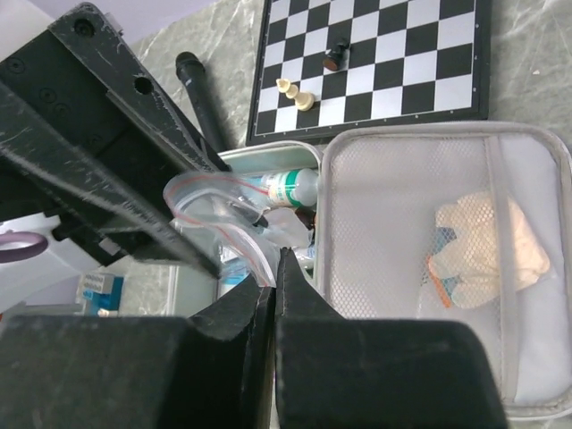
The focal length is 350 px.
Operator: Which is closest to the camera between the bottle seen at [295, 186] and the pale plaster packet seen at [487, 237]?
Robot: the pale plaster packet
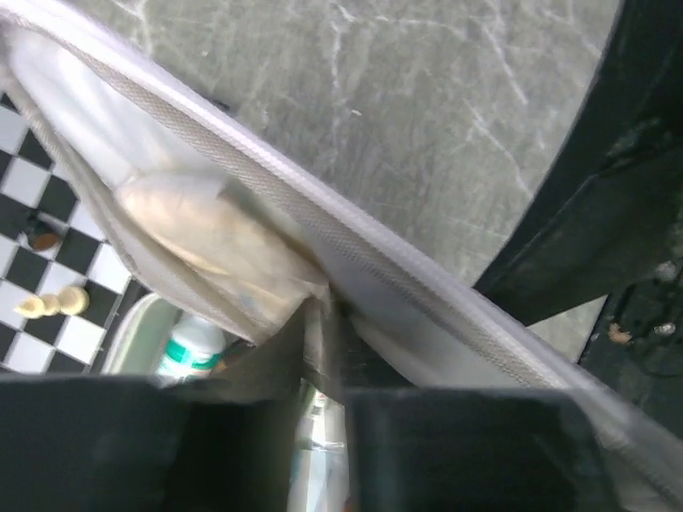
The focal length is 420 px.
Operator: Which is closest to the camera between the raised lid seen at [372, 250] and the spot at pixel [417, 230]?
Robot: the raised lid seen at [372, 250]
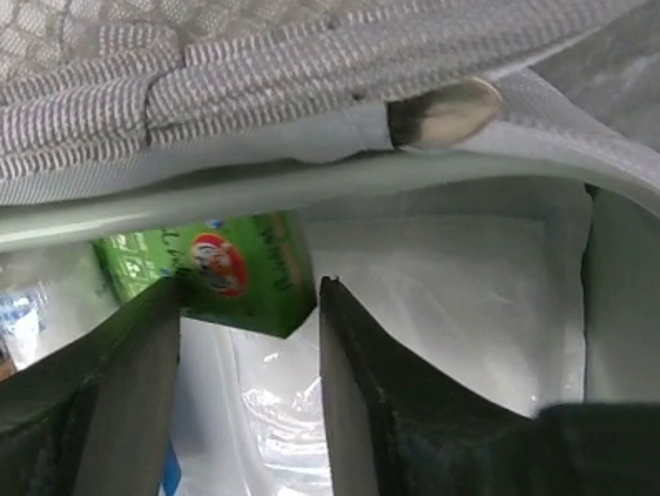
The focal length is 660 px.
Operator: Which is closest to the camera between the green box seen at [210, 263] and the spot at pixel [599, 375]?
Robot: the green box seen at [210, 263]
